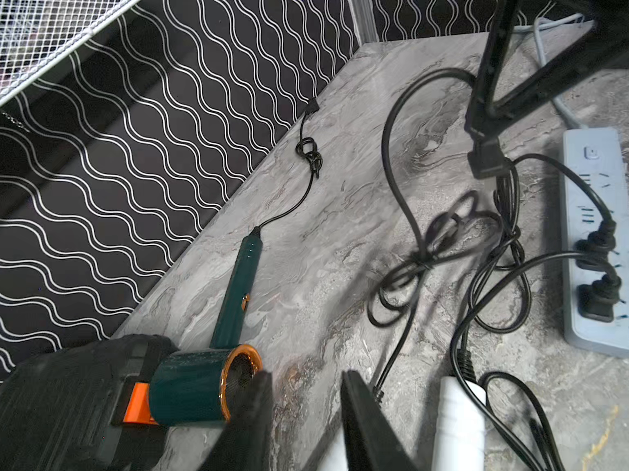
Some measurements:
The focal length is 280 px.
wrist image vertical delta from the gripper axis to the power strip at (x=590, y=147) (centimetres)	3.0 up
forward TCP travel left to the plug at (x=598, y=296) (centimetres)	10.4
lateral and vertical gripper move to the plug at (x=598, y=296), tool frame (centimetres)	22.3 to the right / 5.0 down
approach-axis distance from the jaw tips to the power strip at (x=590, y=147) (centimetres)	23.7
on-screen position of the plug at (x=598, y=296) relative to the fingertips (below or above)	above
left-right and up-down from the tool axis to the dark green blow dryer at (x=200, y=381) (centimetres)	10.6 to the left / 16.1 down
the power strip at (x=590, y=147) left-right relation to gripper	right
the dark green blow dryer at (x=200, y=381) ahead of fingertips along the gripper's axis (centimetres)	11.8
